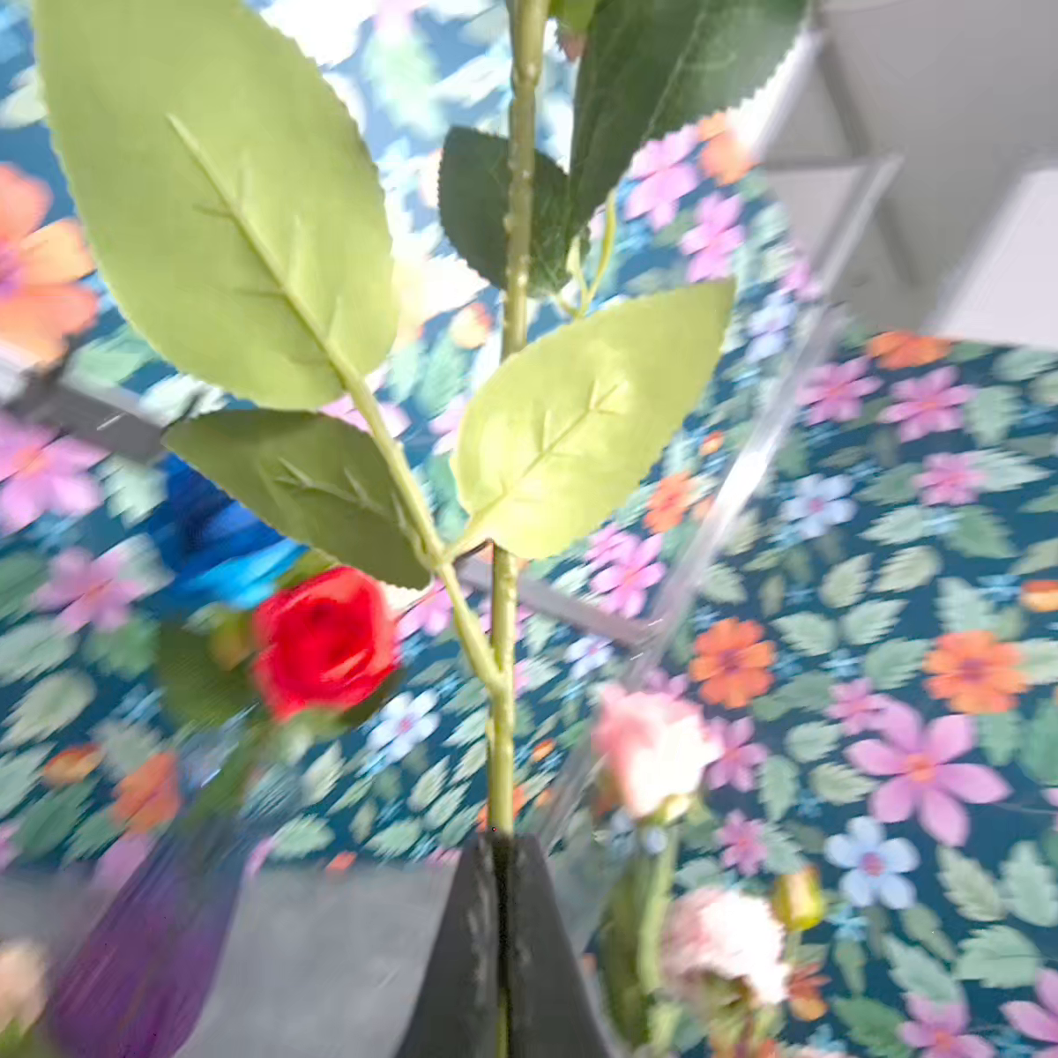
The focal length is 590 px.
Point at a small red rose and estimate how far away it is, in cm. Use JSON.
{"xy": [321, 626], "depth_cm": 23.6}
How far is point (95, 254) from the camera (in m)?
0.08
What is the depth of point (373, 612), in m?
0.24
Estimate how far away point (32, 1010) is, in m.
0.41
